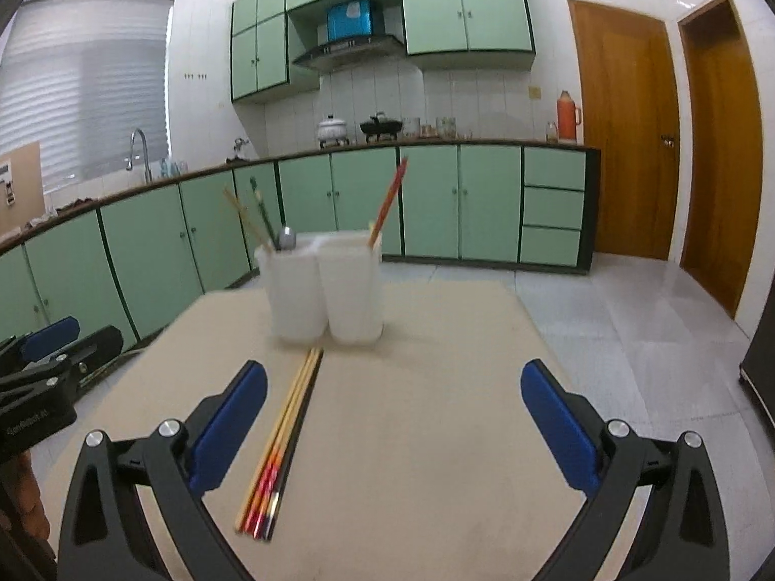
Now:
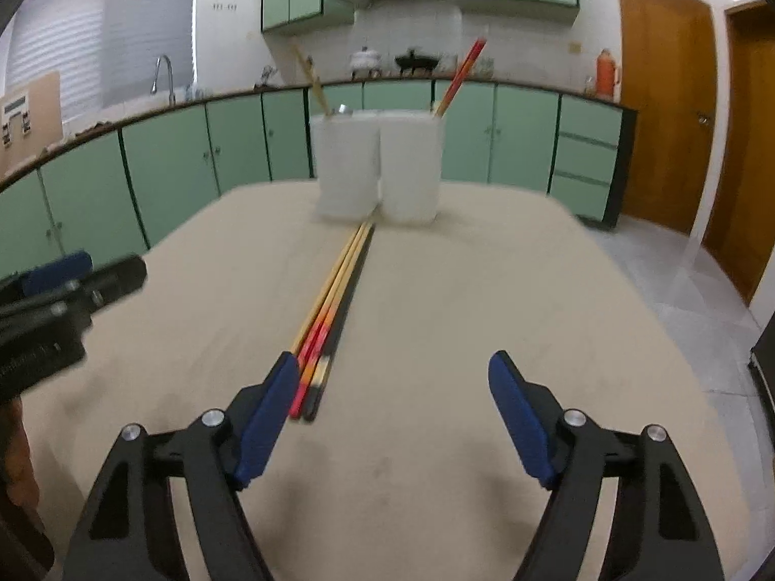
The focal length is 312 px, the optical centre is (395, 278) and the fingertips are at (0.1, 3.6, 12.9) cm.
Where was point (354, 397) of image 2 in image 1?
[300, 522]
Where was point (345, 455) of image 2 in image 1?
[293, 565]
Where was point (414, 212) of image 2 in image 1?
[359, 332]
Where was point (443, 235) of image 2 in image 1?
[387, 356]
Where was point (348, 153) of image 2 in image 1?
[289, 285]
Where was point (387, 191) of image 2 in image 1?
[332, 317]
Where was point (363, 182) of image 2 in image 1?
[310, 309]
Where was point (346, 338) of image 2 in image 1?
[293, 474]
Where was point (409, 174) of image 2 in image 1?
[347, 302]
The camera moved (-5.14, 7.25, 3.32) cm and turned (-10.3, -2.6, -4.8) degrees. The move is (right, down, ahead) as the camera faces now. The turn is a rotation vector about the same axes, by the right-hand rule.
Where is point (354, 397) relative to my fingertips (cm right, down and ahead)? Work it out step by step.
In image 1: (300, 522)
Lens distortion: too large to triangulate
Estimated depth ≈ 16.0 cm
Right of the camera ≈ -2.2 cm
Down from the camera ≈ 6.5 cm
From the fingertips = (right, down, depth) - fingertips = (-2.2, 6.5, 16.0) - (0.1, 3.6, 12.9) = (-2.3, 2.9, 3.1) cm
If I closed now, would that point be between the fingertips? no
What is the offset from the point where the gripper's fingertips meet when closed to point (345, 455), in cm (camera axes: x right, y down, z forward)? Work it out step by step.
In image 1: (293, 565)
Lens distortion: too large to triangulate
Estimated depth ≈ 13.0 cm
Right of the camera ≈ -2.4 cm
Down from the camera ≈ 8.4 cm
From the fingertips = (right, down, depth) - fingertips = (-2.4, 8.4, 13.0) - (0.1, 3.6, 12.9) = (-2.5, 4.8, 0.1) cm
If I closed now, would that point be between the fingertips? no
